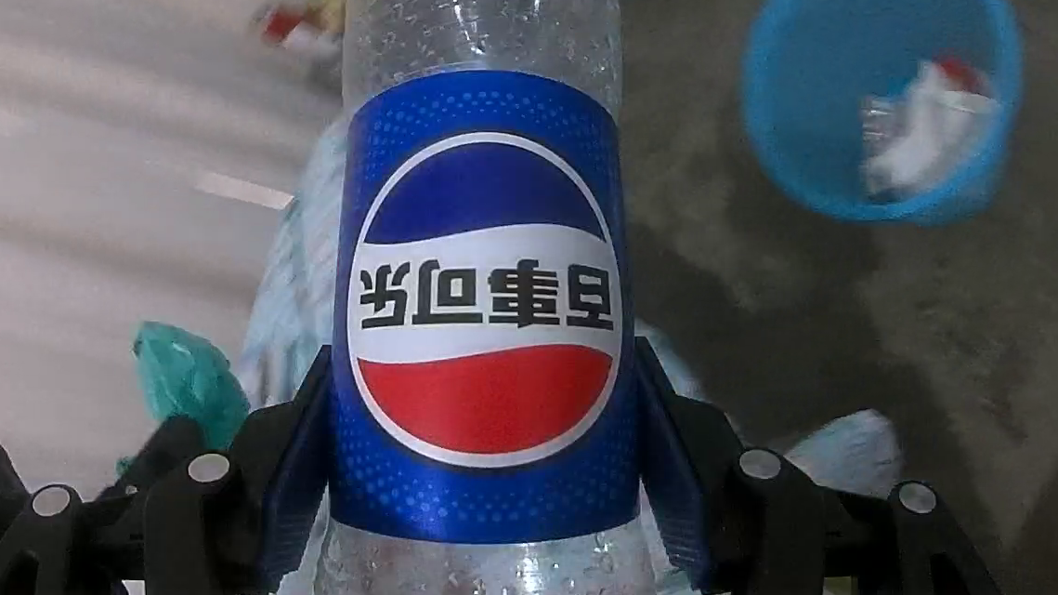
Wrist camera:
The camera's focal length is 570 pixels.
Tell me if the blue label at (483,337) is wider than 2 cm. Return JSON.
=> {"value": true}
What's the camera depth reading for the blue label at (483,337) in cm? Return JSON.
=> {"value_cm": 8.4}
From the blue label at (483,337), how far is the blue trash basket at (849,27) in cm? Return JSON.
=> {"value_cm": 56.7}
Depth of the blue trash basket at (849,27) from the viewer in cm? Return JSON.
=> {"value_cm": 46.2}
